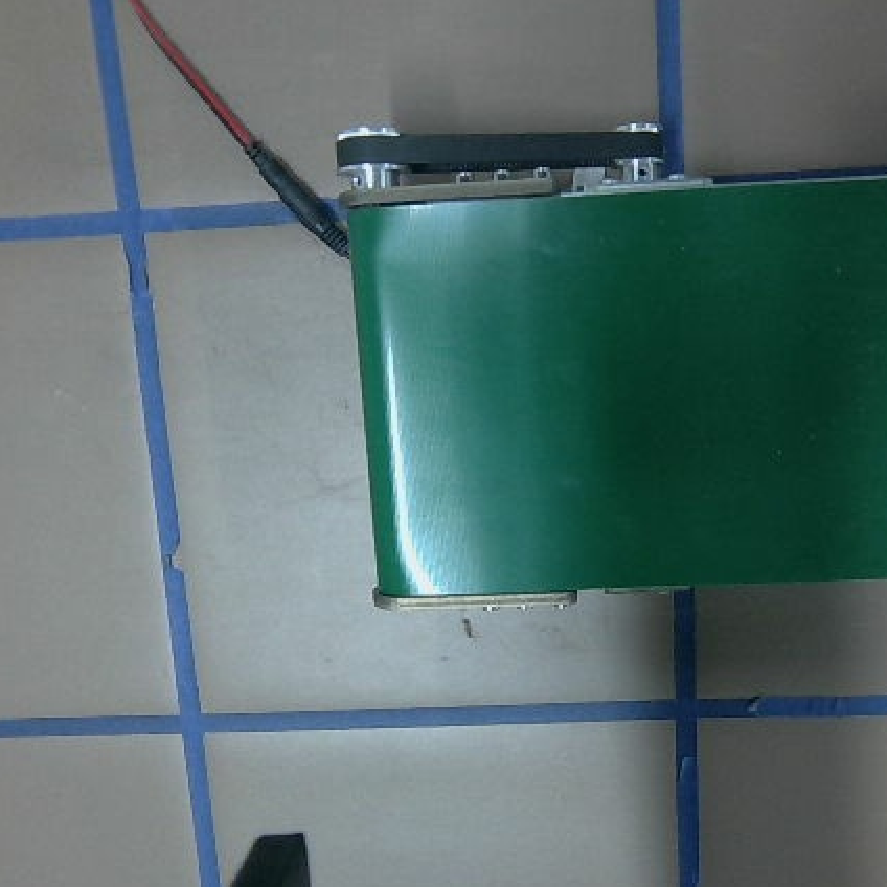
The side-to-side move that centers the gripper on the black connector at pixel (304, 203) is 0.109 meters to the left.
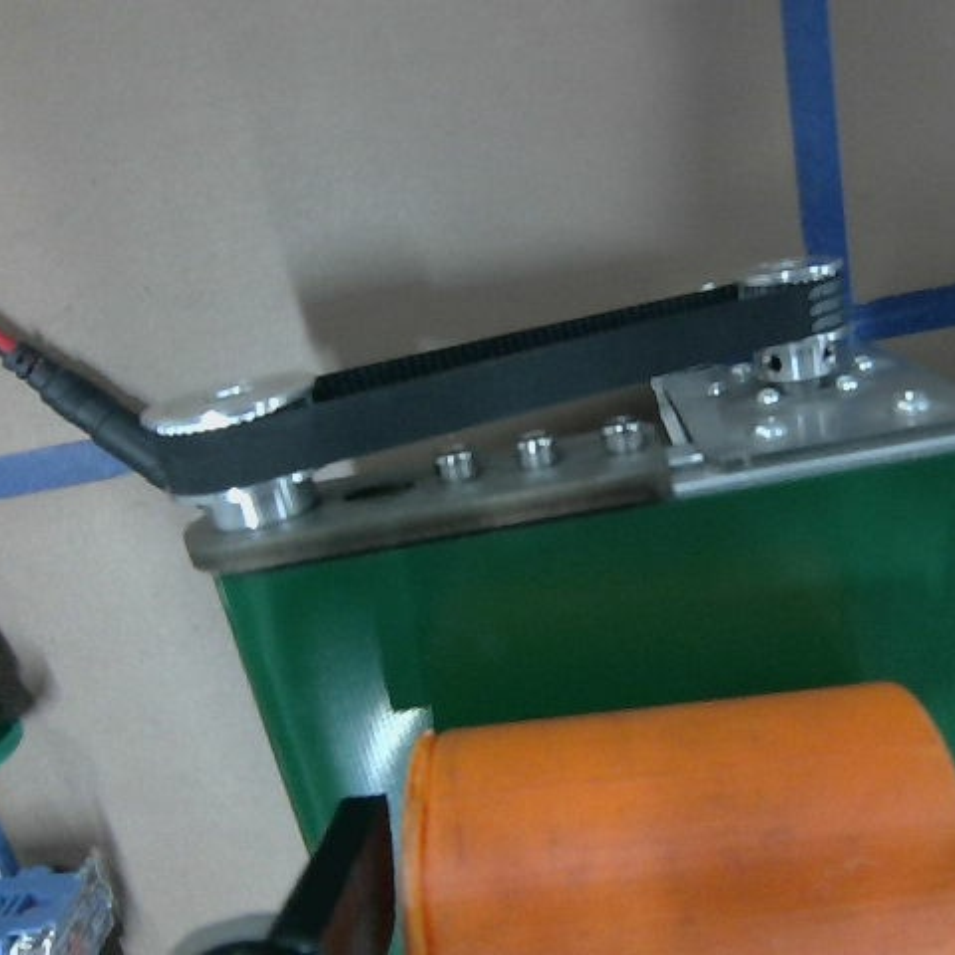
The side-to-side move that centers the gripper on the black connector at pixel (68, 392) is 0.129 meters to the left.
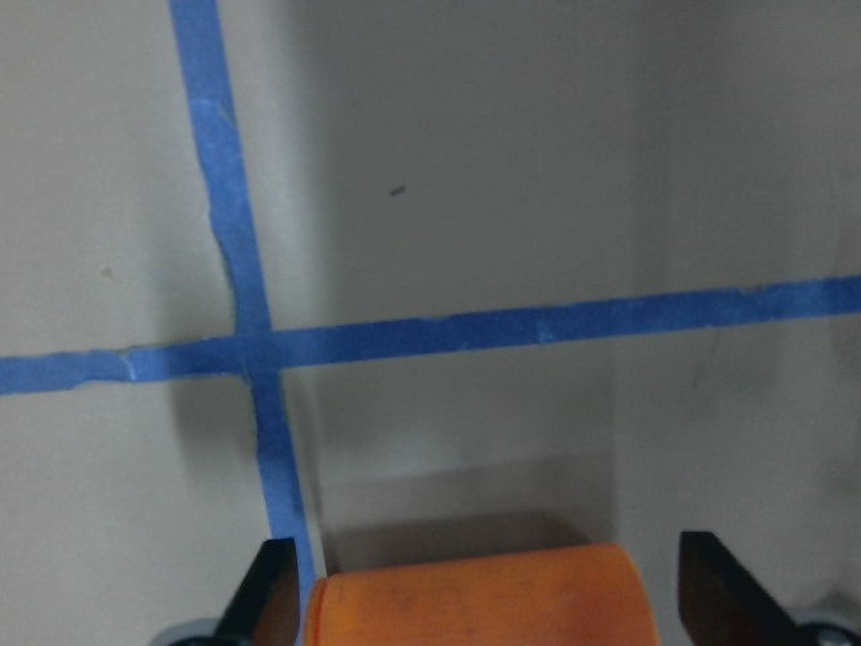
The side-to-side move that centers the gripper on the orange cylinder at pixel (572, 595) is 0.020 meters to the right.
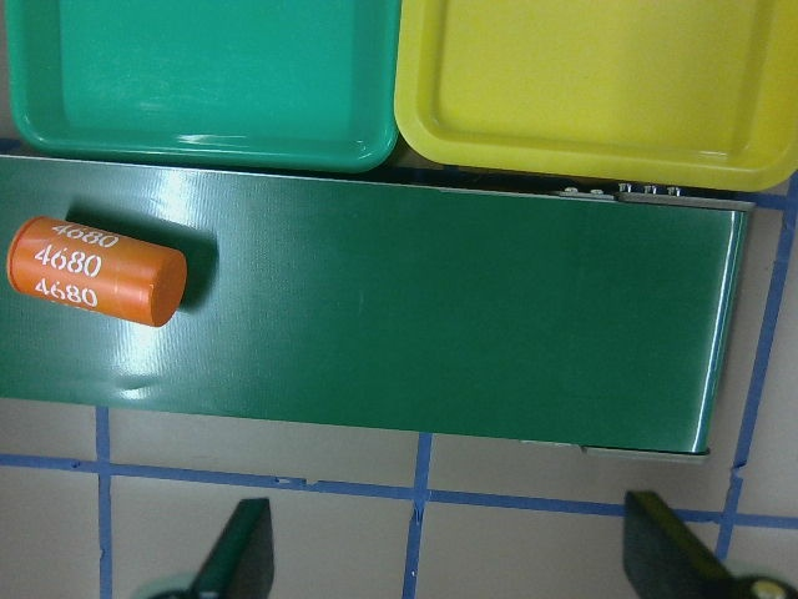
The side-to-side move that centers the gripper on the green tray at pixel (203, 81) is 0.146 meters to the left.
